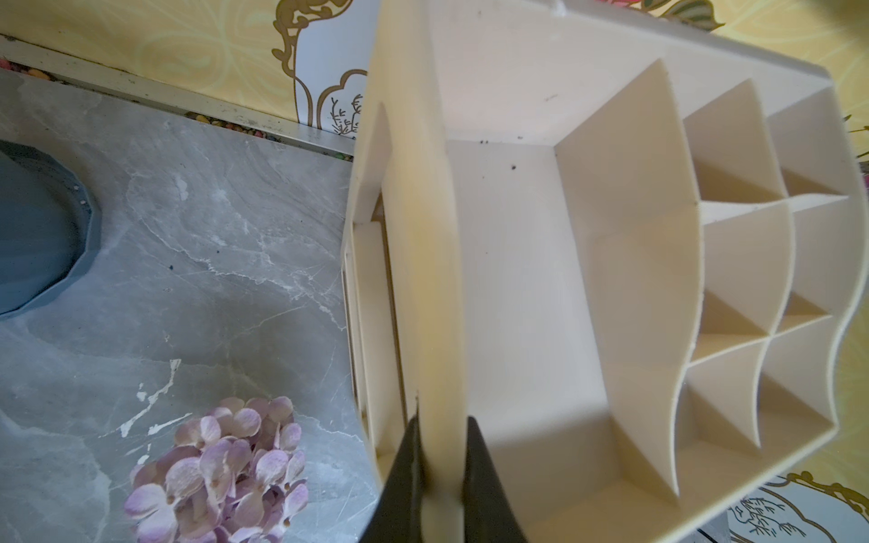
Sideways distance, fingertips to the organizer at (589, 283) (mm)? Use a full sentence. -> Centering the tool tip on the organizer at (589, 283) calls for a sideways translation of 85 millimeters to the right.
how much further does the gripper need to advance to be level with the organizer at (589, 283)
(in mm) Use a full sentence. -> The along-axis distance from the fingertips to the organizer at (589, 283) works out to 85 millimeters.
